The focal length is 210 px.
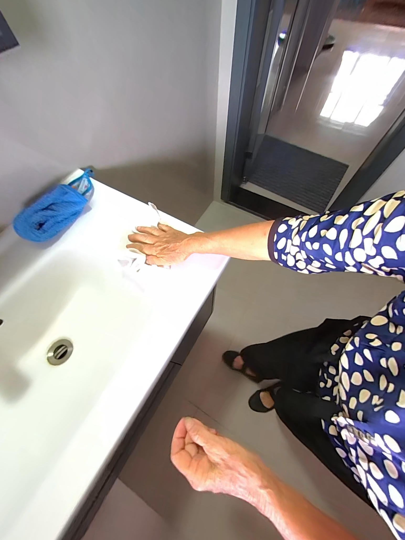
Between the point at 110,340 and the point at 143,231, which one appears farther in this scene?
the point at 110,340

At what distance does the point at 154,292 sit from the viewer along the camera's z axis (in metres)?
0.648

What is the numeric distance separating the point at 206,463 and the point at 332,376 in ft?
0.851

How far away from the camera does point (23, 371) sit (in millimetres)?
468

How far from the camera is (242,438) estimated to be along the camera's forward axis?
939 mm

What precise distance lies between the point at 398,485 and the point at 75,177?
796 mm

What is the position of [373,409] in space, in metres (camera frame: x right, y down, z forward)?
(0.165, 0.135, 0.201)

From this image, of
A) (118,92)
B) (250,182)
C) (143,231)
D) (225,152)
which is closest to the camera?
(143,231)

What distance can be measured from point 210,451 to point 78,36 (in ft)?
4.570

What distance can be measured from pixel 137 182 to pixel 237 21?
3.134 feet

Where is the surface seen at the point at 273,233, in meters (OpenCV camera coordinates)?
(0.112, -0.057, 0.330)

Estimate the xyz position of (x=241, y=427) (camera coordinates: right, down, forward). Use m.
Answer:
(0.182, 0.729, 0.966)

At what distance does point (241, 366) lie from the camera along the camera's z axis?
0.985 meters

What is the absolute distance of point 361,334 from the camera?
25.0 centimetres

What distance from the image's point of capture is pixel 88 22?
807 mm

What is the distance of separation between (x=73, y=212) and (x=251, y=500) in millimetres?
600

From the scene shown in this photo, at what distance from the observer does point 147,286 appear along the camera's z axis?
2.088 feet

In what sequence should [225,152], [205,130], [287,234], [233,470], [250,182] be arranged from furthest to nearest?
[250,182] > [225,152] > [205,130] > [287,234] > [233,470]

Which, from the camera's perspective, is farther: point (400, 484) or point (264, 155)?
point (264, 155)

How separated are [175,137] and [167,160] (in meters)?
0.165

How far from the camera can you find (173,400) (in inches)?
39.53

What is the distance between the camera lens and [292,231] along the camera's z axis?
31.4cm

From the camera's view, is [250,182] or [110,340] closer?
[110,340]
